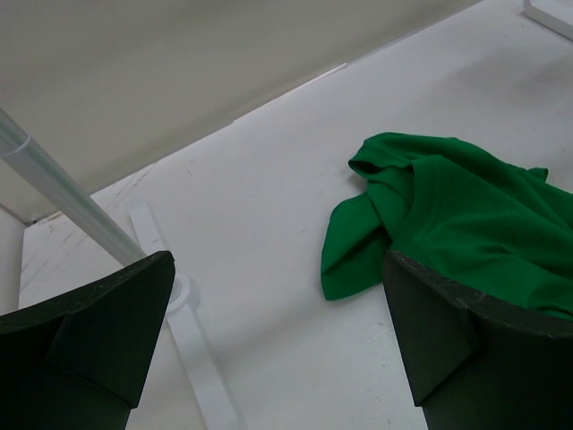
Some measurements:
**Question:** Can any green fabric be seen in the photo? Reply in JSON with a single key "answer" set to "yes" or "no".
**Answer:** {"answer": "yes"}

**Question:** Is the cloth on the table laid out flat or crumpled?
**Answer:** Crumpled

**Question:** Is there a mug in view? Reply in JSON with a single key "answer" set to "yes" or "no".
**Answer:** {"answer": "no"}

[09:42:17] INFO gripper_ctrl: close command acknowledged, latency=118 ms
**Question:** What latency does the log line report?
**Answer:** 118 ms

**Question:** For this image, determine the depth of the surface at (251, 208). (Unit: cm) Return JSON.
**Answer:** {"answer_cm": 49.1}

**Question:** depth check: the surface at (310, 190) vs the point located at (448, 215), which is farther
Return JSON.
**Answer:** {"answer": "surface at (310, 190)"}

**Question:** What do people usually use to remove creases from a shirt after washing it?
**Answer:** An iron

